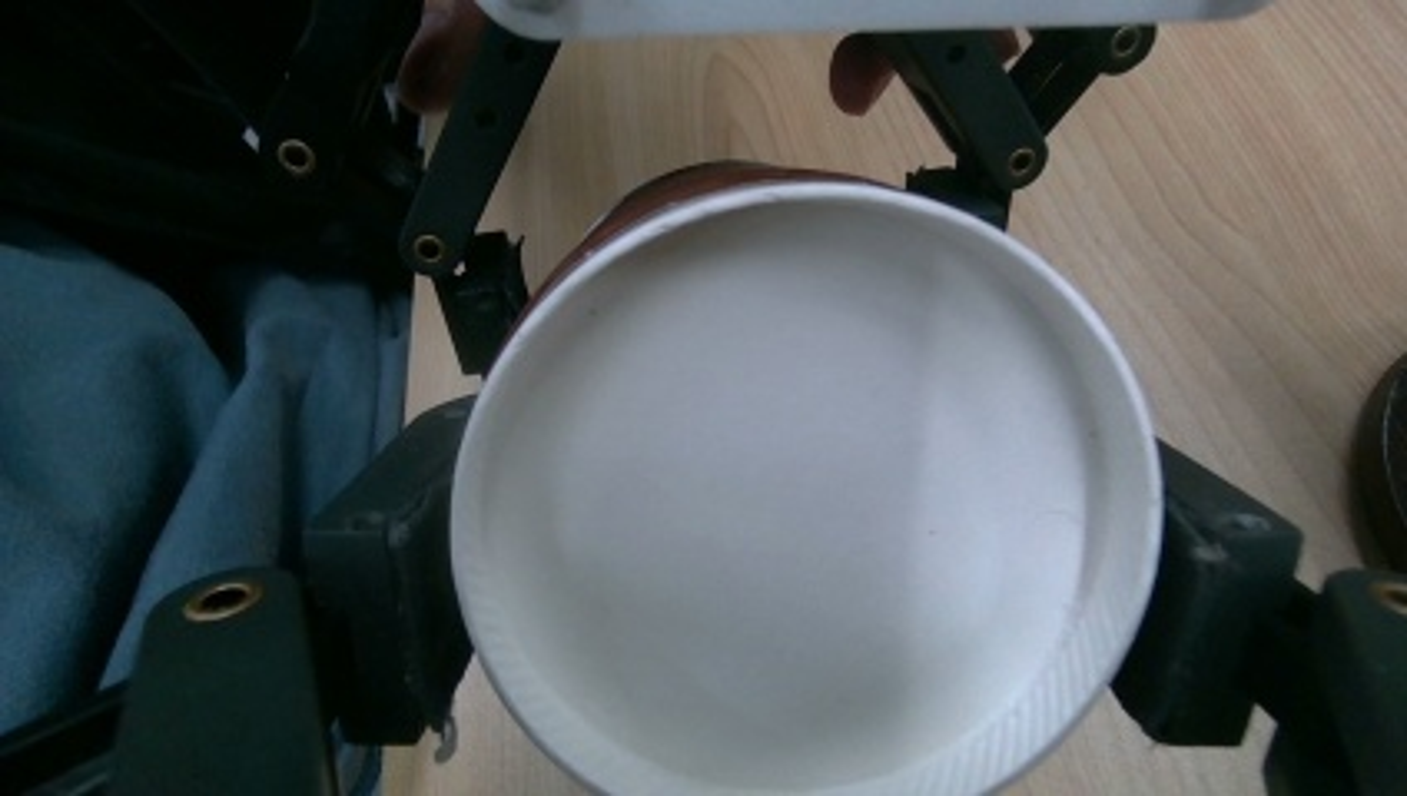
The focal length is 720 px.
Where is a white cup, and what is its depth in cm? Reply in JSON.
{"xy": [798, 499], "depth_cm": 7.2}
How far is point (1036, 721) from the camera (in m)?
0.072
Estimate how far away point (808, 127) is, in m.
0.252
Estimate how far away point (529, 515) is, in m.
0.072
